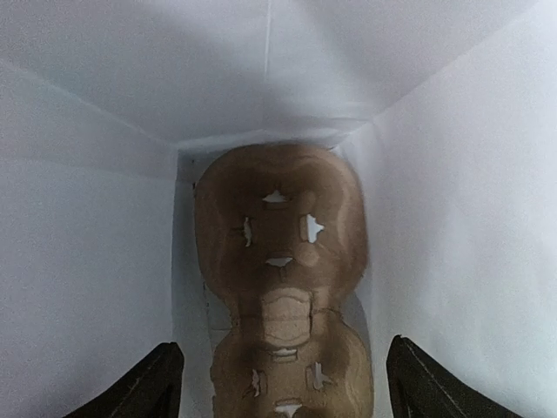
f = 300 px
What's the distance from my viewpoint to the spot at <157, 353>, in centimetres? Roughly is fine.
Depth: 8 centimetres.
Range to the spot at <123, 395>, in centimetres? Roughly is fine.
Estimated at 6 centimetres.
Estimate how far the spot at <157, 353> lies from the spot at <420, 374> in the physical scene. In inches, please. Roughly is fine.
Close to 3 inches.
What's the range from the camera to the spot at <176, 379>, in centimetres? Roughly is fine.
About 9 centimetres.
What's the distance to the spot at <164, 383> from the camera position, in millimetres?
Its depth is about 81 millimetres.
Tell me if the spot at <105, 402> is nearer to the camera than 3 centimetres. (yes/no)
no
